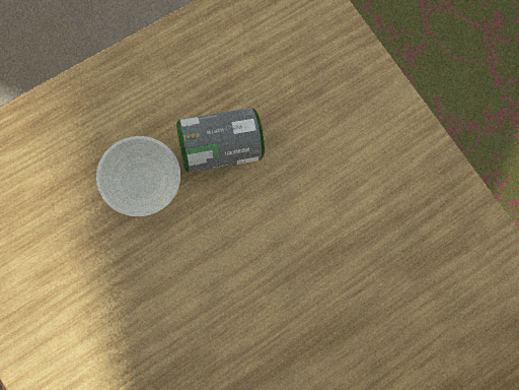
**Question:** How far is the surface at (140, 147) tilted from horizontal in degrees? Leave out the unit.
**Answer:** 54

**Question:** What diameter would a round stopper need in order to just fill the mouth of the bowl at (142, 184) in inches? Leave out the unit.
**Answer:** 4.0

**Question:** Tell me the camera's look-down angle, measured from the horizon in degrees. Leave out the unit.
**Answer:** 76

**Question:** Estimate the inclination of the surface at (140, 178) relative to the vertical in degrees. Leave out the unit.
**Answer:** 90

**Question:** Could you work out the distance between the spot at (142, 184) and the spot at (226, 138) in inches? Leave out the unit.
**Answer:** 5.5

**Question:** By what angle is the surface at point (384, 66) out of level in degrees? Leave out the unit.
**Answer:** 0

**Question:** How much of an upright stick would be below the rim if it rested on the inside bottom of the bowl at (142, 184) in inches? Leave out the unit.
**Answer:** 1.4

